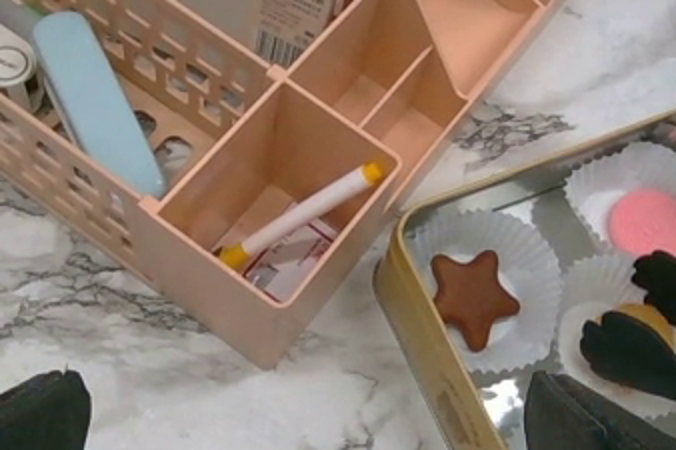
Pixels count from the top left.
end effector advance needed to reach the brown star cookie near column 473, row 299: 16 cm
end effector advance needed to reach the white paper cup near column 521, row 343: 14 cm
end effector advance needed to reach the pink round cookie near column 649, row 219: 22 cm
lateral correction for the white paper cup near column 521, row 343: Right
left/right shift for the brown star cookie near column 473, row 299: Right 7 cm
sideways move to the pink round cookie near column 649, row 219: Right 17 cm
